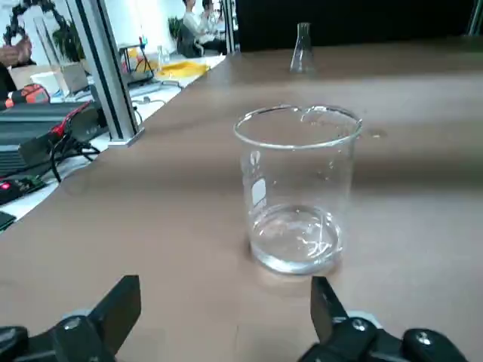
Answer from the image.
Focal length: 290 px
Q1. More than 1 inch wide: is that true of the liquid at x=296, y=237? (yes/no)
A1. Yes

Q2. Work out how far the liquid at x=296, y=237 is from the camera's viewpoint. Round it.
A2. 10 inches

